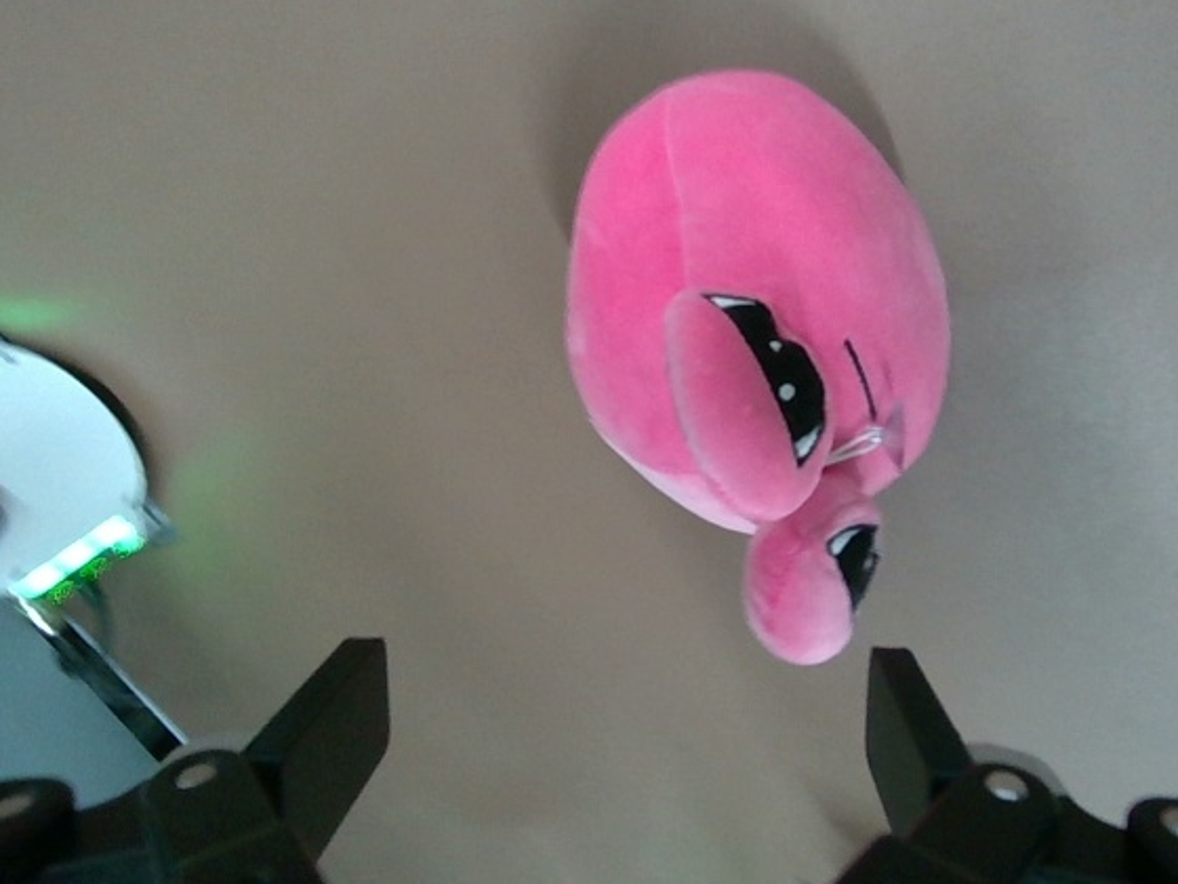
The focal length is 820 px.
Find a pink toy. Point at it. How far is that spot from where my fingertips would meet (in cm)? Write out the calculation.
Where the fingertips would meet: pixel (628, 696), depth ≈ 16.4 cm
Pink toy: pixel (760, 310), depth ≈ 22.6 cm
Ahead = object depth - fingertip depth = 22.6 - 16.4 = 6.2 cm
Right of the fingertips ≈ 3.3 cm
Down from the fingertips ≈ -8.4 cm
Total distance = sqrt(ahead^2 + right^2 + down^2) = sqrt(6.2^2 + 3.3^2 + (-8.4)^2) = 10.9 cm
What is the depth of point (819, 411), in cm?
22.5
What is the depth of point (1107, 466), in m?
0.384
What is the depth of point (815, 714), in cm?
52.3
